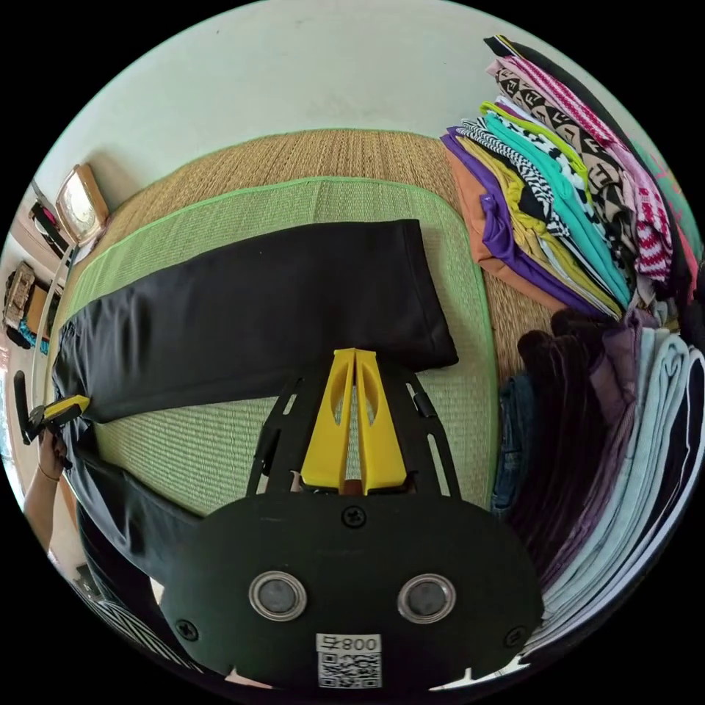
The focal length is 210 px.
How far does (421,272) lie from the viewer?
0.675 ft

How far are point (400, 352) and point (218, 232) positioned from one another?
0.30 meters

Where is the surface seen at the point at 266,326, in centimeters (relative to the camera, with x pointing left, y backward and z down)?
(8.8, -18.9, -3.0)

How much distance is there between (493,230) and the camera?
0.538 ft

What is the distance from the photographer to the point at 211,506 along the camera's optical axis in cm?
15.8

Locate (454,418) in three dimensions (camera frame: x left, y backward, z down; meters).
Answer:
(-0.099, -0.191, 0.062)

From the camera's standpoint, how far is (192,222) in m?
0.23

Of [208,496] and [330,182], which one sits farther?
[330,182]

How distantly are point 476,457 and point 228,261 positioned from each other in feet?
1.17

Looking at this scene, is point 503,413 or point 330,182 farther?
point 330,182

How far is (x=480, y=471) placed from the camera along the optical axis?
7.00 inches

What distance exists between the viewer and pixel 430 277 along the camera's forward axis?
0.21 meters

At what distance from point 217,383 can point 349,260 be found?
18.7 centimetres

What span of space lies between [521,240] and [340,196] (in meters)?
0.24

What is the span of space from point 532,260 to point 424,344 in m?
0.16

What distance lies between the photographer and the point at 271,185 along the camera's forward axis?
24.7 cm

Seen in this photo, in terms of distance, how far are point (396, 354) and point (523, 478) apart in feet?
0.54

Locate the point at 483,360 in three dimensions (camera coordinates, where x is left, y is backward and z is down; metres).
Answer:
(-0.139, -0.204, 0.003)

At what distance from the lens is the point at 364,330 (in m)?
0.19

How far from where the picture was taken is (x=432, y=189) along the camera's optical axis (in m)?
0.26
